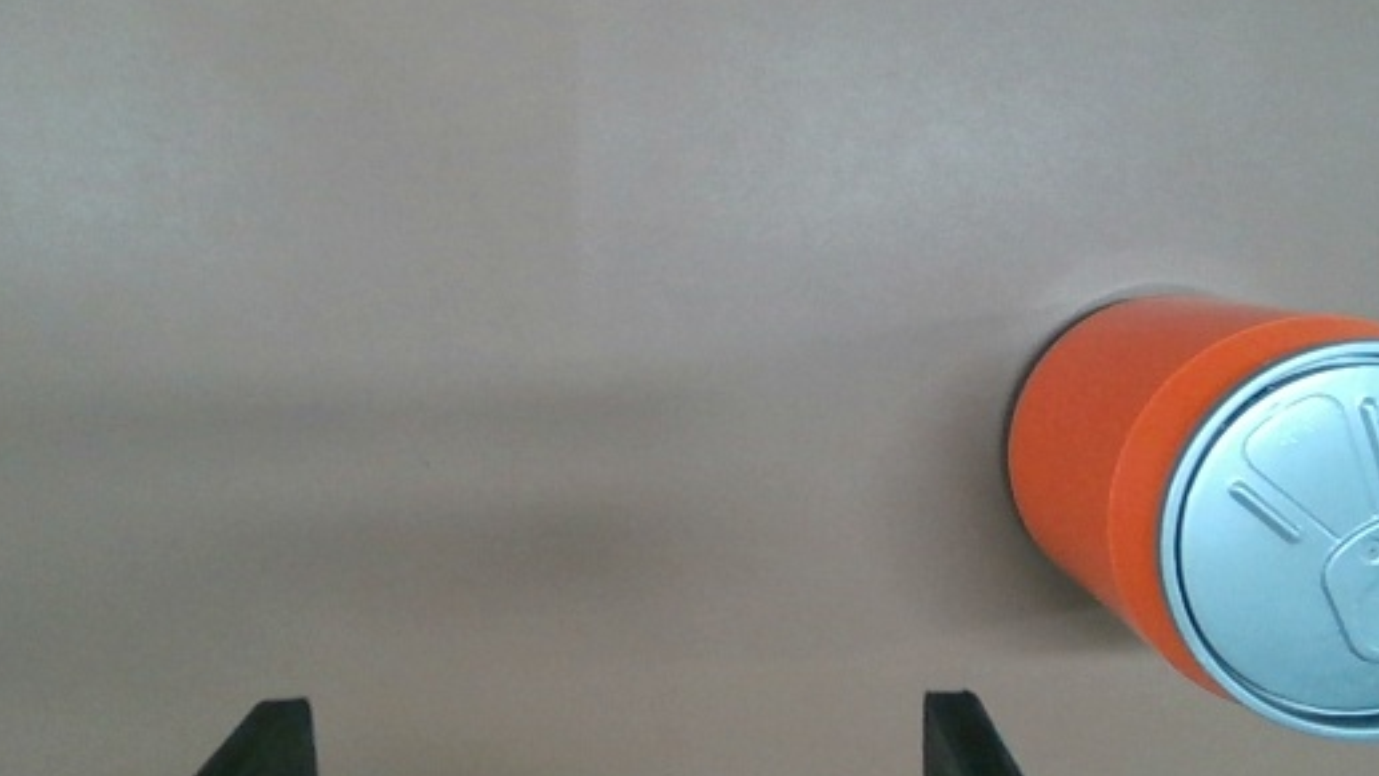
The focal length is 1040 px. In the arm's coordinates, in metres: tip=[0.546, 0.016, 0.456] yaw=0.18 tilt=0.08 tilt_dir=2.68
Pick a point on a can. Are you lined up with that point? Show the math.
Can: pixel (1289, 492)
Spot straight below the gripper: (711, 379)
Gap right in the image ≈ 0.241 m
Gap up in the image ≈ -0.026 m
Image right, in the arm's axes = (cos(yaw), sin(yaw)) = (cos(0.18), sin(0.18)) = (0.984, 0.179)
Image up, in the arm's axes = (-sin(yaw), cos(yaw)) = (-0.179, 0.984)
Move = gap right * image right + gap up * image up = 0.241 * (0.984, 0.179) + (-0.026) * (-0.179, 0.984) = (0.242, 0.018) m
New position = tip + move = (0.546, 0.016) + (0.242, 0.018) = (0.788, 0.034) m
Length of the move = sqrt(0.242^2 + 0.018^2) = 0.243 m
Lined up (within 0.02 m)? 0.243 >= 0.02, so no
